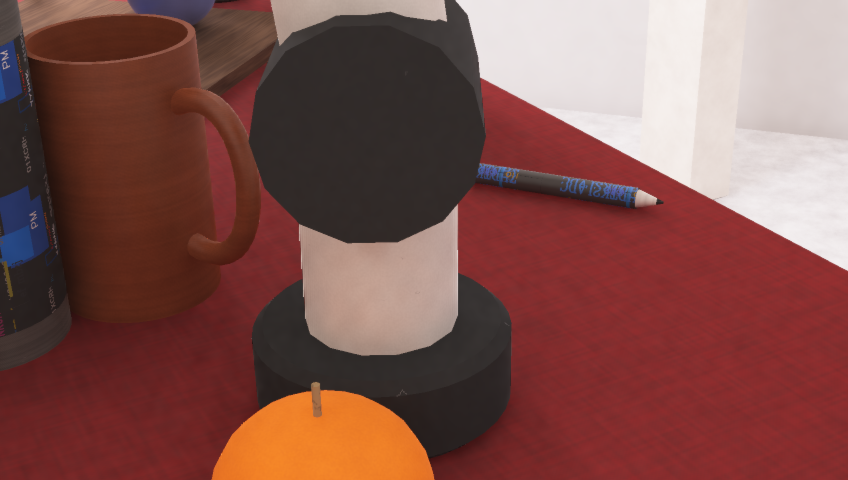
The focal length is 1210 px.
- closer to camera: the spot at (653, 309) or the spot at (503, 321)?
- That would be the spot at (503, 321).
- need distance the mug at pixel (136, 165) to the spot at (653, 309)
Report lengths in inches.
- About 8.8 inches, straight-line.
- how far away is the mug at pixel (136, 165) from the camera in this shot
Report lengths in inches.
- Close to 19.2 inches.
